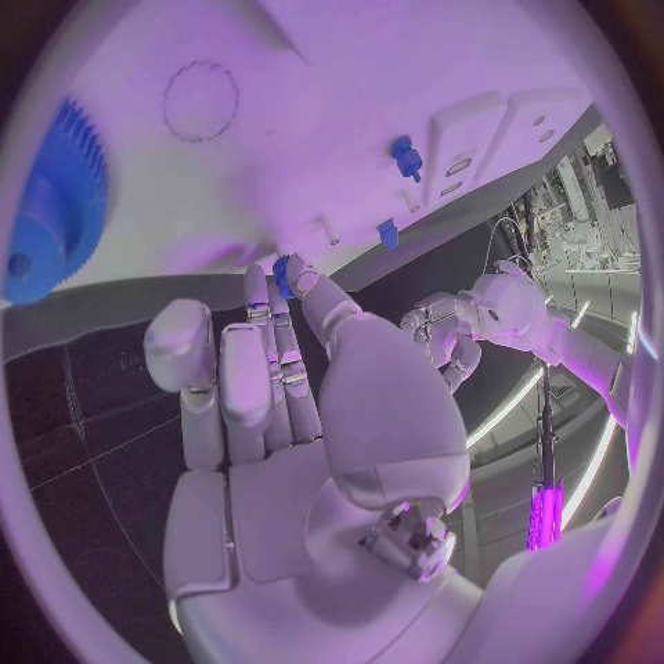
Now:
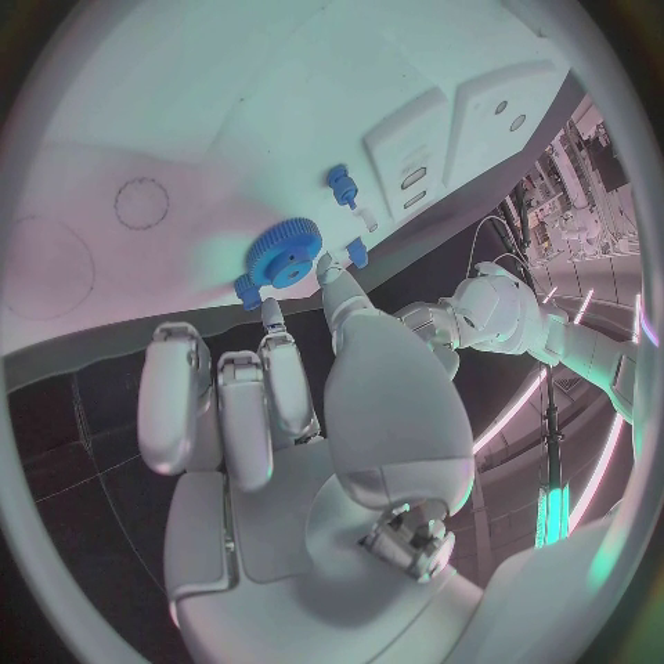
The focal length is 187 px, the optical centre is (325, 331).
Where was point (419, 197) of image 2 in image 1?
[455, 187]
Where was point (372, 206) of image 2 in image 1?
[414, 188]
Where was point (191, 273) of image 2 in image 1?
[228, 222]
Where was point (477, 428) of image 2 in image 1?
[470, 426]
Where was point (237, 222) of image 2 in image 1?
[298, 167]
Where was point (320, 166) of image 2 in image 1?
[388, 132]
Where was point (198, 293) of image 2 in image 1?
[227, 252]
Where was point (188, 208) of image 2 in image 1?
[256, 129]
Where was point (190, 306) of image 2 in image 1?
[213, 267]
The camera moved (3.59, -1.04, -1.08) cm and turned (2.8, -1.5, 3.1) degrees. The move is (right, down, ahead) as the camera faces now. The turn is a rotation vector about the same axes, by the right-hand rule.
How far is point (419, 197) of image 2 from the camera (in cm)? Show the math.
Same point in image 1: (455, 187)
Lens distortion: too large to triangulate
Estimated depth ≈ 15.4 cm
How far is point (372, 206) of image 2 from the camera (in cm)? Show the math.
Same point in image 1: (414, 188)
Lens distortion: too large to triangulate
Estimated depth ≈ 15.4 cm
